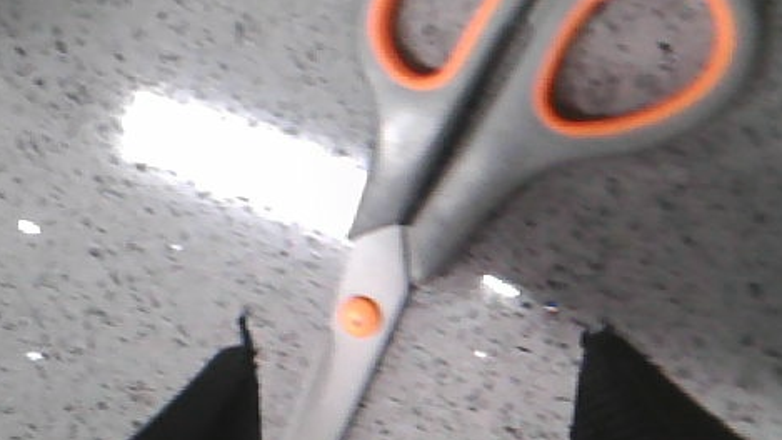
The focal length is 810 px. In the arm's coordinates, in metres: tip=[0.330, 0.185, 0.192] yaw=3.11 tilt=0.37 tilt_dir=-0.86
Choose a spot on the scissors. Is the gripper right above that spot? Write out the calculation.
Scissors: at (452, 155)
Spot straight below the gripper: (504, 284)
Offset right in the image ≈ -0.010 m
Offset up in the image ≈ 0.031 m
Image right, in the arm's axes = (cos(yaw), sin(yaw)) = (cos(3.11), sin(3.11)) = (-1.000, 0.032)
Image up, in the arm's axes = (-sin(yaw), cos(yaw)) = (-0.032, -1.000)
Move = offset right · image right + offset up · image up = -0.010 · (-1.000, 0.032) + 0.031 · (-0.032, -1.000) = (0.009, -0.031) m
Goal = tip + move = (0.330, 0.185) + (0.009, -0.031) = (0.339, 0.154) m
Distance to move = √(0.009² + (-0.031)²) = 0.032 m
Lined up (within 0.02 m)? 0.032 ≥ 0.02, so no
